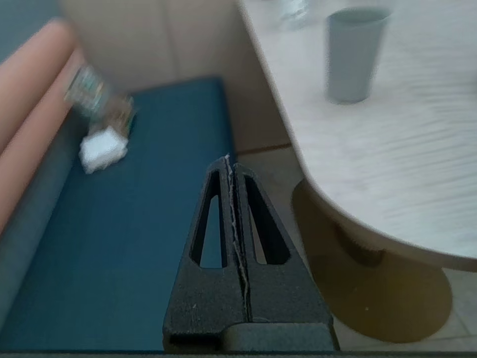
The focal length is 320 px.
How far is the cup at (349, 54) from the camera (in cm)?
41.0
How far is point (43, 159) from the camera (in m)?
0.881
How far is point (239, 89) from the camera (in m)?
1.501
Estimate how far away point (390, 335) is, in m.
0.915
